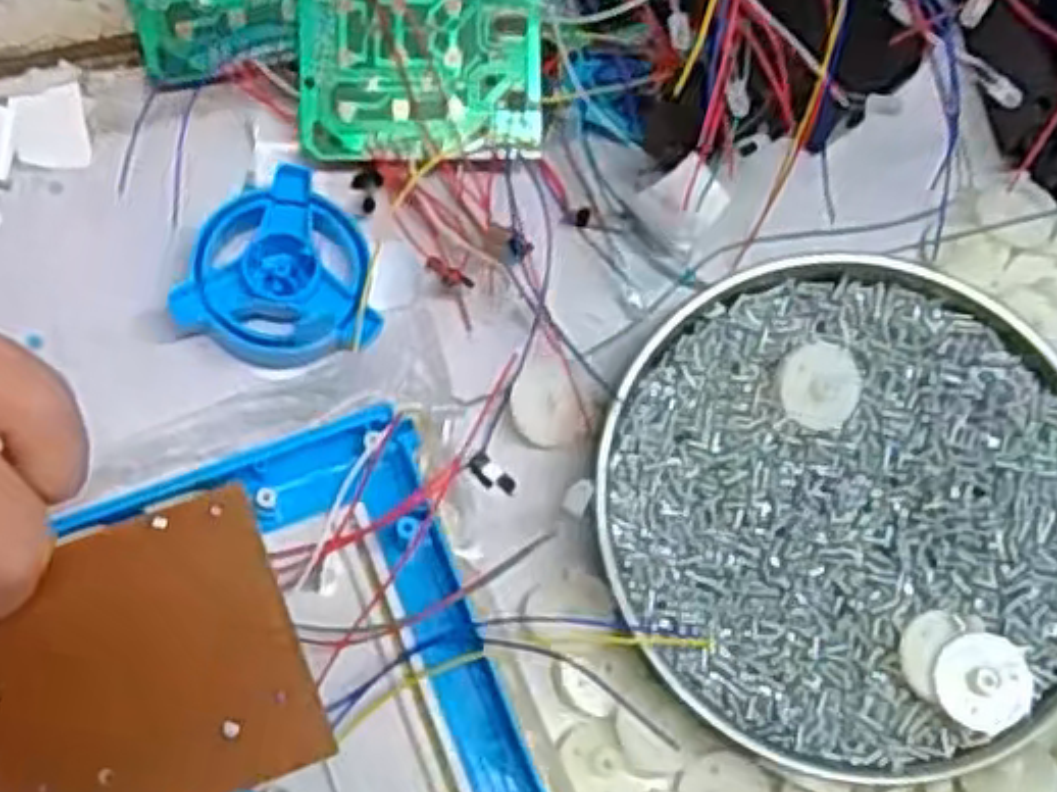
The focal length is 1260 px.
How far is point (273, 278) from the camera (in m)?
0.338
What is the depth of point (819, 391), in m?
0.342
